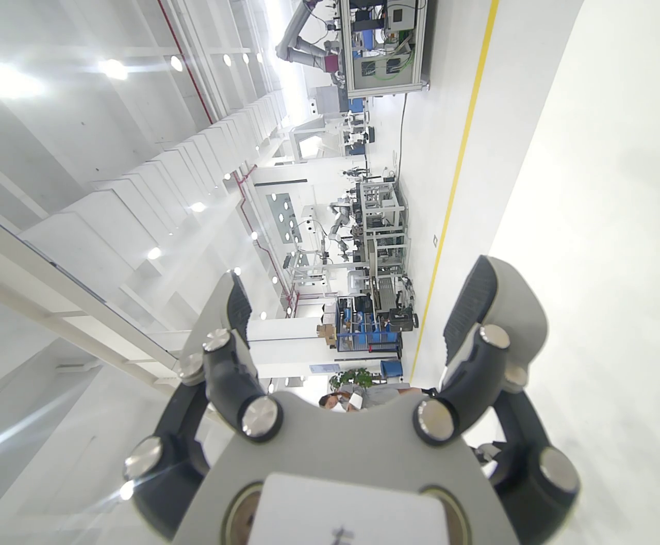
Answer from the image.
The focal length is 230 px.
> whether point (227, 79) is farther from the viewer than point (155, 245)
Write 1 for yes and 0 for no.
1
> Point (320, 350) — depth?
roughly 6.26 m
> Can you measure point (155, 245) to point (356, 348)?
roughly 4.84 m
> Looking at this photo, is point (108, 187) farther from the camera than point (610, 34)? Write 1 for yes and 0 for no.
1
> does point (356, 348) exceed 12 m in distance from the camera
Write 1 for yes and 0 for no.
0
